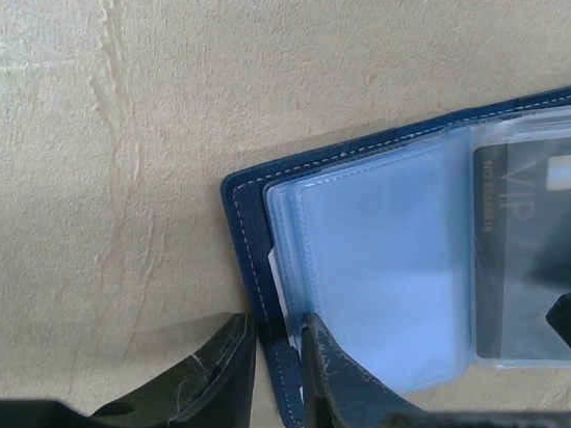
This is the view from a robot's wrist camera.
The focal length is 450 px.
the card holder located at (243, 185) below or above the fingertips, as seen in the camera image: Above.
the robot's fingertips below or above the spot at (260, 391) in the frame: Above.
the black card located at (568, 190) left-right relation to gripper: Right.
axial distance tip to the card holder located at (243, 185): 2.1cm.
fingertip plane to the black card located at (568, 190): 2.6cm.
